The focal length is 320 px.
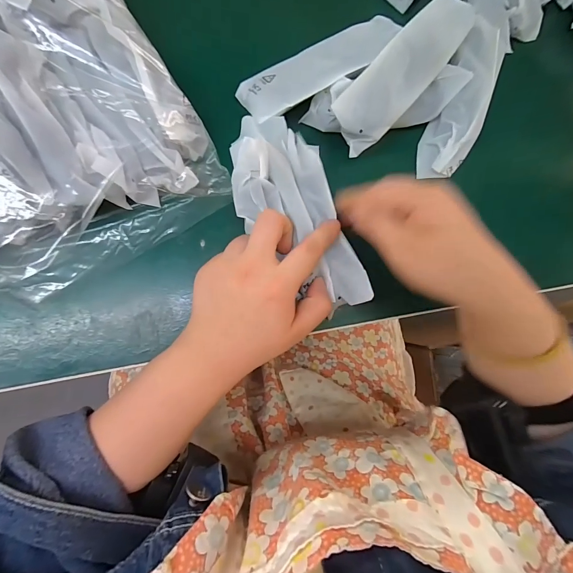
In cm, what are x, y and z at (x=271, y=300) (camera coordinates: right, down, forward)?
(-1.0, 0.8, 21.1)

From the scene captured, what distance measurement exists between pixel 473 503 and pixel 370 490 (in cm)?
5.9

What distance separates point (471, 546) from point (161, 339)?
235 millimetres

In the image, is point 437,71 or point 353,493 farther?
point 437,71

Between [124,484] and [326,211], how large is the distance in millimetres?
230

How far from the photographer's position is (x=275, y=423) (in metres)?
0.335

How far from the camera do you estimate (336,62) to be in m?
0.255

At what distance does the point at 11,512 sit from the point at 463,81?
1.452 ft

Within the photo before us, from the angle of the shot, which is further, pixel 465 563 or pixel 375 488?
pixel 375 488

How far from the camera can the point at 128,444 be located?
0.209 metres

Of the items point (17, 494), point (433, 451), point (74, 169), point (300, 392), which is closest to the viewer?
point (17, 494)

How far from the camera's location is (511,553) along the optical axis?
17.6 centimetres

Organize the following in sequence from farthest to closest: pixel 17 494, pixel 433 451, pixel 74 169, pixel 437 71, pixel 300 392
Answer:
pixel 300 392
pixel 437 71
pixel 433 451
pixel 74 169
pixel 17 494

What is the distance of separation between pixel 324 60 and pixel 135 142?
0.552 feet

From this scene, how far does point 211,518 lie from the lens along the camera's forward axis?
192 millimetres

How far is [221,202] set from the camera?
26.5 cm

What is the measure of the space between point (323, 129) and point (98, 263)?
22.3 centimetres

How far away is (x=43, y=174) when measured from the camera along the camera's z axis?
205 millimetres

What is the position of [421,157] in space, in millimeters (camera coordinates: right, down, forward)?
(125, -121, 291)

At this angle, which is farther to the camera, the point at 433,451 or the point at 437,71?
the point at 437,71

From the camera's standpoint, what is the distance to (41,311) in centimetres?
24.4

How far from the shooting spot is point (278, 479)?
23.5 cm

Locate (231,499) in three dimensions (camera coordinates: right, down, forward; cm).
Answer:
(-3.6, 13.6, 21.1)
